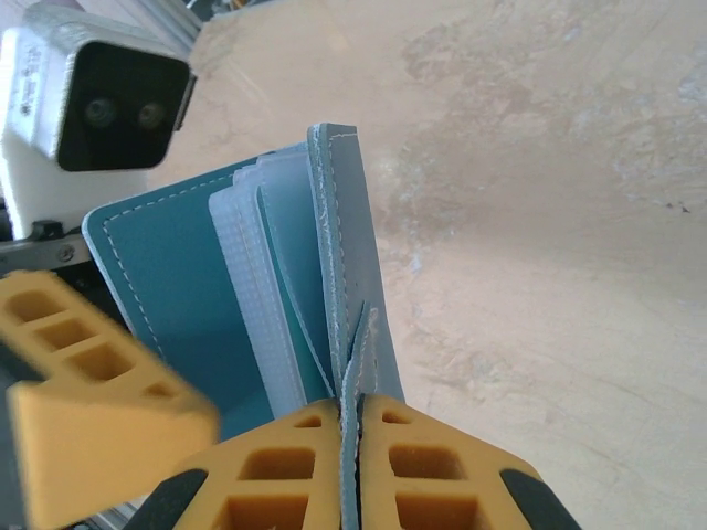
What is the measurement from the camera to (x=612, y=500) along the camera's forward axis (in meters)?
0.264

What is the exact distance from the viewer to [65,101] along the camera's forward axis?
0.399 feet

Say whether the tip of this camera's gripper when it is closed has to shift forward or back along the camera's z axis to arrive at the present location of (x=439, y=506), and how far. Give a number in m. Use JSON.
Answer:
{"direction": "back", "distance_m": 0.035}

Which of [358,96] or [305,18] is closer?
[358,96]

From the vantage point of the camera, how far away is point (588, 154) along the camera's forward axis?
35.2cm

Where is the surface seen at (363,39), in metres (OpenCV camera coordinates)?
(0.017, -0.282, 0.547)

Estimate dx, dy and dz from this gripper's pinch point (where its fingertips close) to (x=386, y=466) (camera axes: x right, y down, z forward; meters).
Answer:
(0.005, -0.004, -0.030)

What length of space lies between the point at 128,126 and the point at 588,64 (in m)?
0.393

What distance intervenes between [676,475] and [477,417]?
118 millimetres

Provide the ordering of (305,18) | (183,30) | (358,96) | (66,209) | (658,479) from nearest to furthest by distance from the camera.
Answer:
(66,209)
(658,479)
(358,96)
(305,18)
(183,30)

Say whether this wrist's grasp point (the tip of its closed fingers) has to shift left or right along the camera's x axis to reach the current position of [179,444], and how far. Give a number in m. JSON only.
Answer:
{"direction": "left", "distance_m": 0.038}

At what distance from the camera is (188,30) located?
801 millimetres

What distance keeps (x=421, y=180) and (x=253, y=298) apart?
0.345 meters

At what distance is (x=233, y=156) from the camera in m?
0.588

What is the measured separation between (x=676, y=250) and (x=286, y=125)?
43.6cm

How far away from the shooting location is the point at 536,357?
315 mm

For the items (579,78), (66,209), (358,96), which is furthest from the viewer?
(358,96)

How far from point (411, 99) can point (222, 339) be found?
1.349 feet

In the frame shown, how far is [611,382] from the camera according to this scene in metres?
0.287

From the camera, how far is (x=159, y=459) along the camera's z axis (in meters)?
0.093

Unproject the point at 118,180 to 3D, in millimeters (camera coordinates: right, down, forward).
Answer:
(-85, -30, 159)

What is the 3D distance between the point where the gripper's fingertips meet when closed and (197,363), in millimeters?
52

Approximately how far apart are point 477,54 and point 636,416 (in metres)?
0.361

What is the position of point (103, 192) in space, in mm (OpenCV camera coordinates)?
(-90, -25, 156)

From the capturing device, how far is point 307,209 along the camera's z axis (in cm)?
9.5

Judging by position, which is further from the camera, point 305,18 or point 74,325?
point 305,18

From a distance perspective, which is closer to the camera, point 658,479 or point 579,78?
point 658,479
